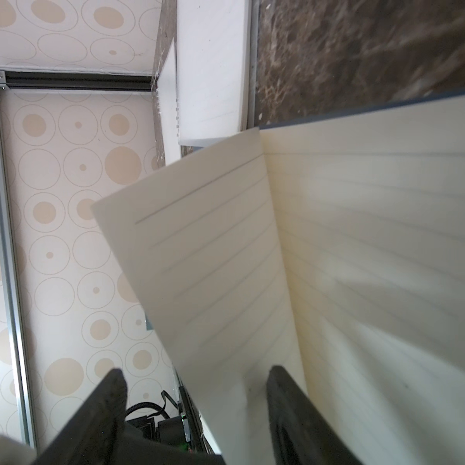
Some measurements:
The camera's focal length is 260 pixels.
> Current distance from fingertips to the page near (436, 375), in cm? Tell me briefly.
The gap between the jaw tips and the page near (436, 375) is about 7.2 centimeters.
